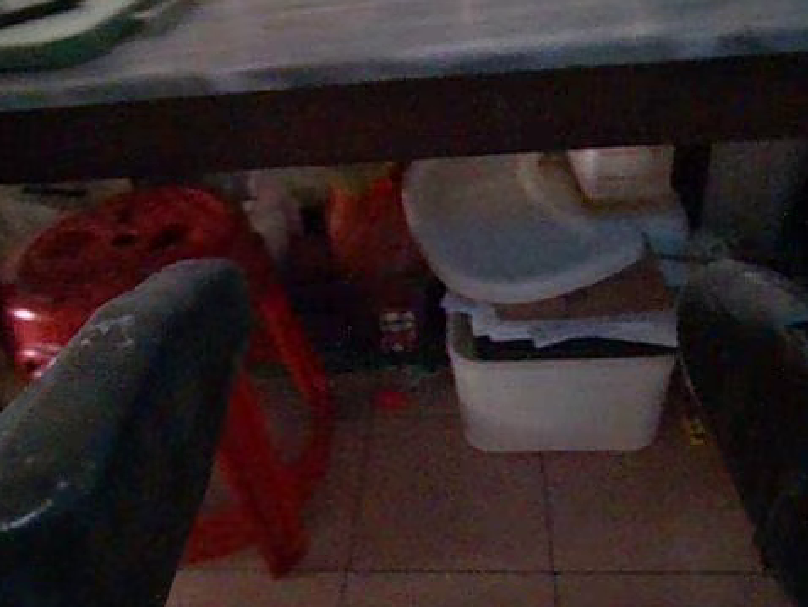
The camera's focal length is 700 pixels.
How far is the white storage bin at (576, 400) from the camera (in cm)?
98.9
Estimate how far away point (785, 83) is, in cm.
49.3
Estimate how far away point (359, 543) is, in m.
0.947
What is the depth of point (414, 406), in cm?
113.0
